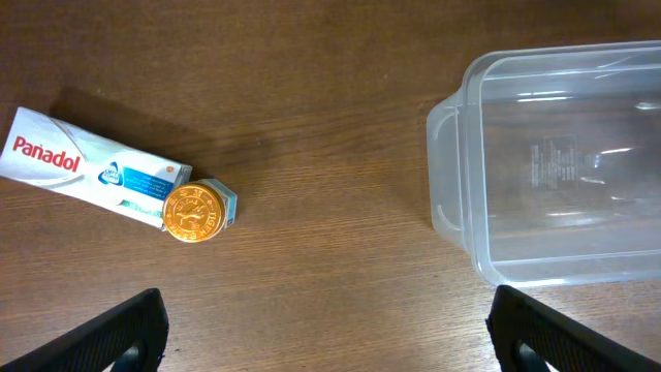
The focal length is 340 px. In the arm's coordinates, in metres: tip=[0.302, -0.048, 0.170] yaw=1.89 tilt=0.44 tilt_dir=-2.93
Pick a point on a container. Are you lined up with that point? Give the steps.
Container: at (544, 129)
Spot straight below the gripper: (319, 224)
Error right in the image ≈ 0.194 m
Error up in the image ≈ 0.082 m
Image right, in the arm's axes = (cos(yaw), sin(yaw)) = (cos(1.89), sin(1.89)) = (-0.314, 0.949)
Image up, in the arm's axes = (-sin(yaw), cos(yaw)) = (-0.949, -0.314)
Move = error right × image right + error up × image up = 0.194 × (-0.314, 0.949) + 0.082 × (-0.949, -0.314) = (-0.139, 0.158) m
New position = tip + move = (0.302, -0.048) + (-0.139, 0.158) = (0.163, 0.110) m
Distance to move = √((-0.139)² + 0.158²) = 0.210 m
Lined up (within 0.02 m)? 0.210 ≥ 0.02, so no
